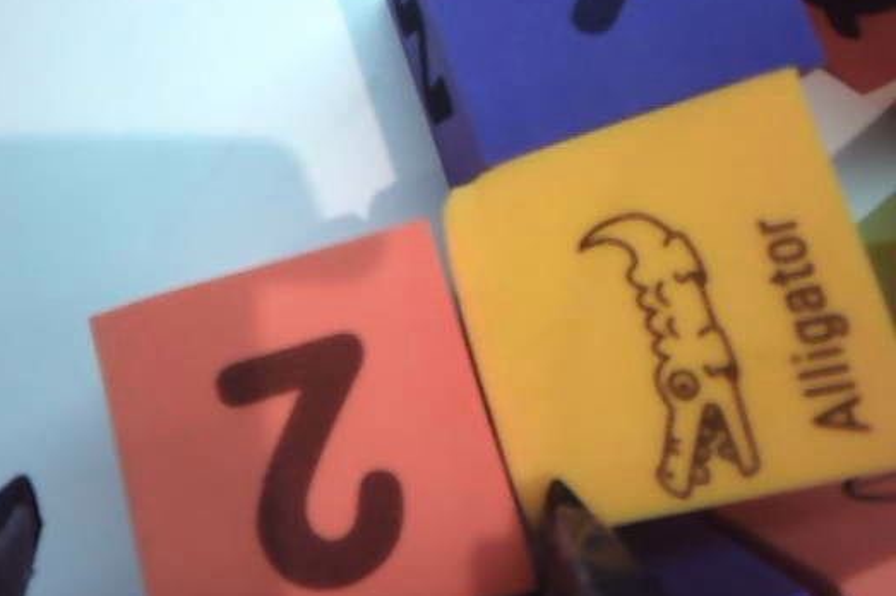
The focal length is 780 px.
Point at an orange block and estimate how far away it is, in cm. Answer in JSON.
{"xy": [310, 456], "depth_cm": 10.4}
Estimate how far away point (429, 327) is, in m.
0.106
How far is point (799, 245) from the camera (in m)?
0.106
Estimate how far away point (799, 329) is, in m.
0.104
